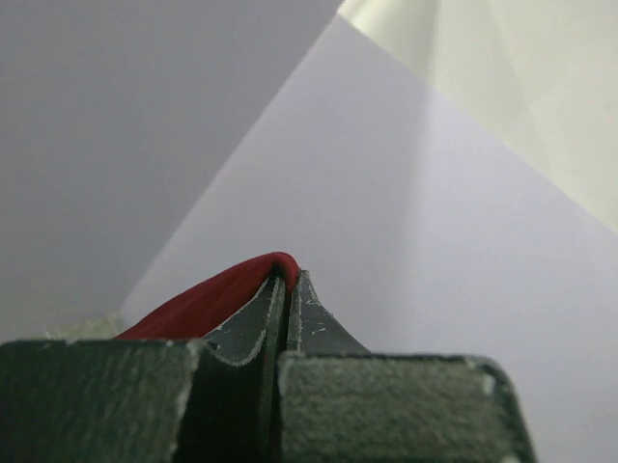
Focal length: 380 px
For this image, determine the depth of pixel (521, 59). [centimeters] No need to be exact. The camera is 69 cm from pixel (521, 59).
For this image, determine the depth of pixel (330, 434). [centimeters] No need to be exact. The camera is 3 cm from pixel (330, 434).
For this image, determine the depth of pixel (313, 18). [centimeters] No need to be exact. The camera is 79 cm from pixel (313, 18).
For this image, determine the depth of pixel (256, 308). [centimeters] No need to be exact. The camera is 10 cm from pixel (256, 308).
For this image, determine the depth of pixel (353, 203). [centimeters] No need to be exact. The camera is 76 cm from pixel (353, 203).
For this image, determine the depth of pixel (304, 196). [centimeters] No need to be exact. The camera is 80 cm from pixel (304, 196).
